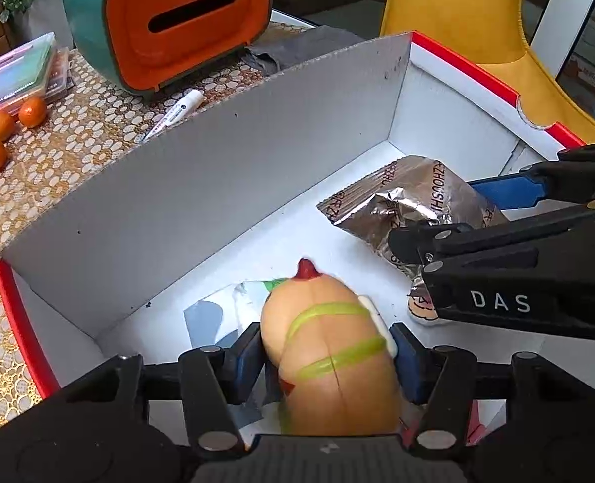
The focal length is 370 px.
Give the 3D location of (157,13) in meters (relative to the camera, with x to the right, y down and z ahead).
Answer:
(-0.128, -0.200, 0.269)

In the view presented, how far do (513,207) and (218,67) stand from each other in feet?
1.087

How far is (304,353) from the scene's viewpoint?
11.9 centimetres

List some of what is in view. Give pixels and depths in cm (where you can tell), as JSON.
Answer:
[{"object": "packet", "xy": [407, 204], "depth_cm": 17.7}, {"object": "plastic wrapper", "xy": [227, 314], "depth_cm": 17.9}, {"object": "marker", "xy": [175, 112]}, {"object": "small cartoon sticker", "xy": [424, 311]}, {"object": "tan hot-dog toy", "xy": [332, 348], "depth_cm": 11.7}]

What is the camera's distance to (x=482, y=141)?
0.751 ft

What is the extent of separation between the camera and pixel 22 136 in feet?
1.067

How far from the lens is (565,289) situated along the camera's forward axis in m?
0.078

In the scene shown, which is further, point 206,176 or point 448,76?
point 448,76

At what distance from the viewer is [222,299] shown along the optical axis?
185 millimetres

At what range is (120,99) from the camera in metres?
0.349

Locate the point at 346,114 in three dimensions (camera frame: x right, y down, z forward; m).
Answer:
(0.032, -0.086, 0.243)

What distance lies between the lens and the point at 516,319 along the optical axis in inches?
3.86

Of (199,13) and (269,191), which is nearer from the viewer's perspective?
(269,191)

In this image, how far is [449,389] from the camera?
76 millimetres

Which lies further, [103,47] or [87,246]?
[103,47]

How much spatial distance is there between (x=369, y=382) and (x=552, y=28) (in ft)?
3.065

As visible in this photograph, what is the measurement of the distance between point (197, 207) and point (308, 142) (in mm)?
84

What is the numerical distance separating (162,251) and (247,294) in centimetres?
6.5
